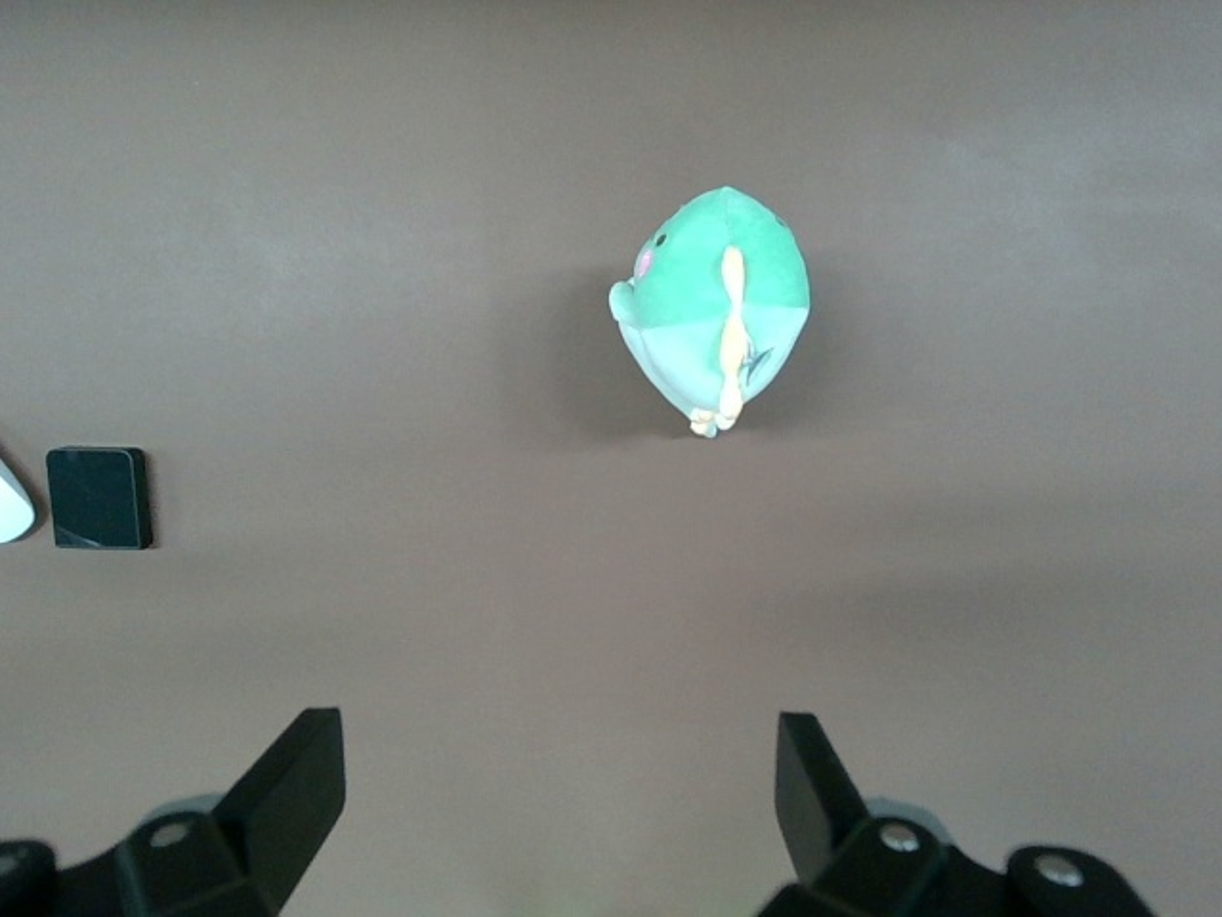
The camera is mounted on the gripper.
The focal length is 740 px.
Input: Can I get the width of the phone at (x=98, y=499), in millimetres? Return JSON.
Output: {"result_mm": 78}
